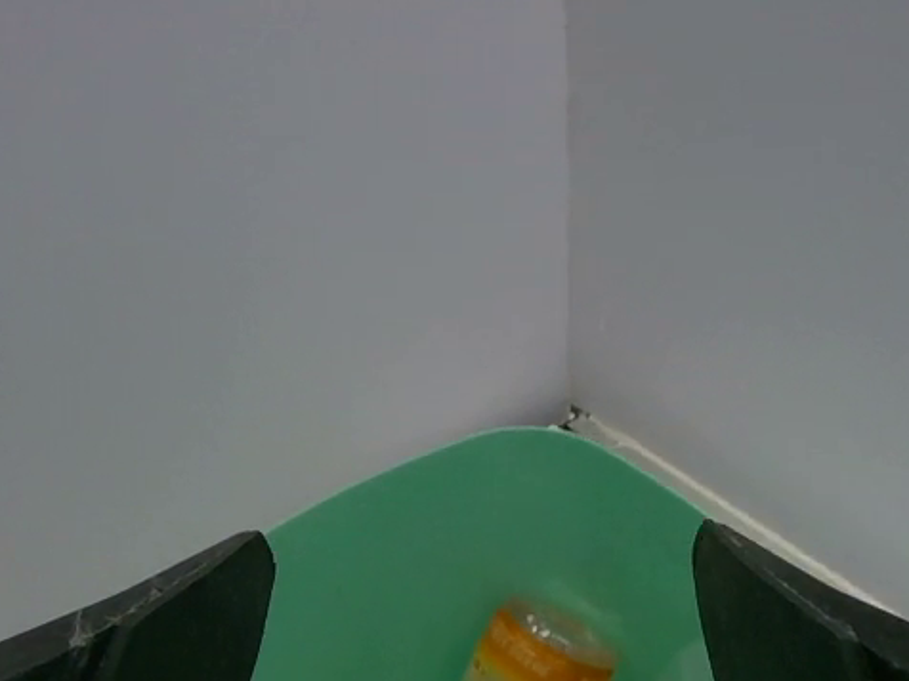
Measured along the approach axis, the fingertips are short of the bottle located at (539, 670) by 6.1 cm.
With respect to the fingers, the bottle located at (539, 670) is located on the right.
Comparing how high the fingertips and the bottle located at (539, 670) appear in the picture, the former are higher.
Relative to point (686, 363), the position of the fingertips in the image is lower.
